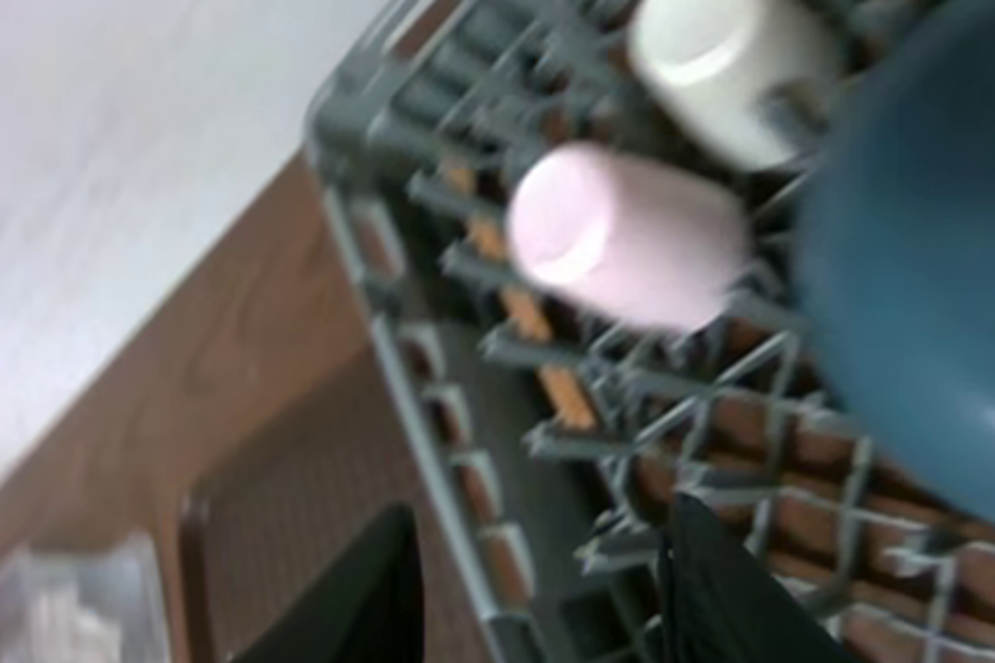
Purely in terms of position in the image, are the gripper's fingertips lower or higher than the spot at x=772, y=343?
lower
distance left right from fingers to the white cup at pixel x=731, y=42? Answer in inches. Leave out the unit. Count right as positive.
3.0
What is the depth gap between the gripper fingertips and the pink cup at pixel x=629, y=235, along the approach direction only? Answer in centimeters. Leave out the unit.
19.3
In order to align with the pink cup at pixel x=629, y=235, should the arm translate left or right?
right
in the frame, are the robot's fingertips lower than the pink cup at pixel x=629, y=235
yes
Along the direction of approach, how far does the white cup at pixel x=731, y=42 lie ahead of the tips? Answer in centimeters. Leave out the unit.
22.7
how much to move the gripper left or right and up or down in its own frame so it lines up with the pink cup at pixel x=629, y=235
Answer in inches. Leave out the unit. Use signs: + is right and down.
1.5, 1.1
